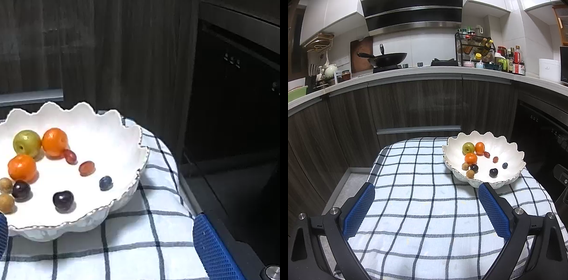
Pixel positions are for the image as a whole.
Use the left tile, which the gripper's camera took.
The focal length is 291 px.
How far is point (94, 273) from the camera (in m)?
0.293
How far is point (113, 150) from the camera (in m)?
0.452
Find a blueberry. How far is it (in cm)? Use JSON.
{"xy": [105, 183], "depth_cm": 39.8}
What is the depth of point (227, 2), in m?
0.595
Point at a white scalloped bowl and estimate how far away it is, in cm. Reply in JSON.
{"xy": [115, 133], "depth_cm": 45.9}
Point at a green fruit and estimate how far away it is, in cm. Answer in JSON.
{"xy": [26, 143], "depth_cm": 45.1}
